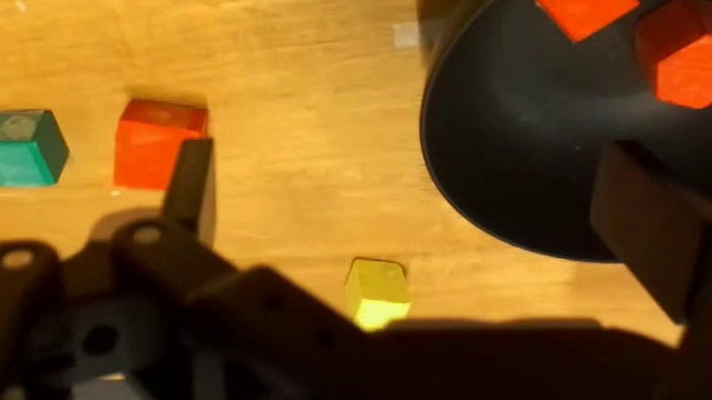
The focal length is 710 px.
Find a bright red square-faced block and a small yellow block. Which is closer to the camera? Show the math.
Bright red square-faced block: pixel (160, 123), depth: about 33.7 cm
Small yellow block: pixel (379, 300), depth: about 40.8 cm
Comparison: 33.7 < 40.8
Closer: bright red square-faced block
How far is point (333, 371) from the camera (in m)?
0.078
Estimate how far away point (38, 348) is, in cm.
9.8
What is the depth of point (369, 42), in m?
0.321
